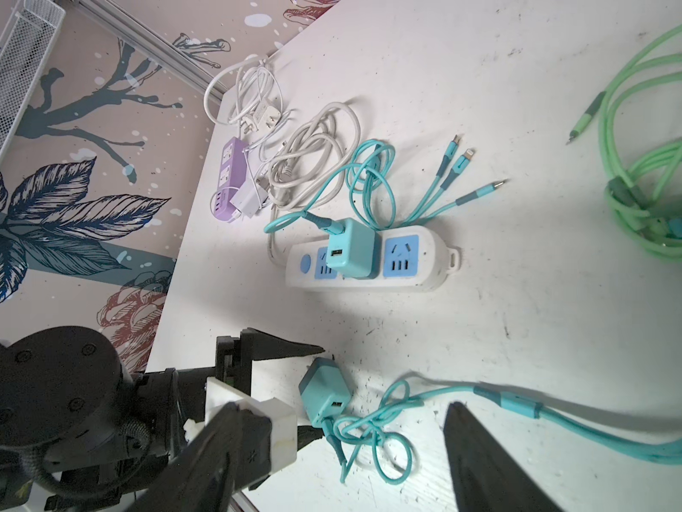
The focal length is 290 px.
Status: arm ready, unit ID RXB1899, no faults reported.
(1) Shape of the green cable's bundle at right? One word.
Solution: Loop
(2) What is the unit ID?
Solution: The unit ID is RXB1899.
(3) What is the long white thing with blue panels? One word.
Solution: Powerstrip
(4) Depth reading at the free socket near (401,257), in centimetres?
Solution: 24.9 centimetres
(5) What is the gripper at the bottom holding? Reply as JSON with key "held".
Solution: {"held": null}
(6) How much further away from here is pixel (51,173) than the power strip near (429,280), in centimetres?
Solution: 36.5 centimetres
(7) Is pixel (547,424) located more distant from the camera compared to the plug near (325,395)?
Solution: No
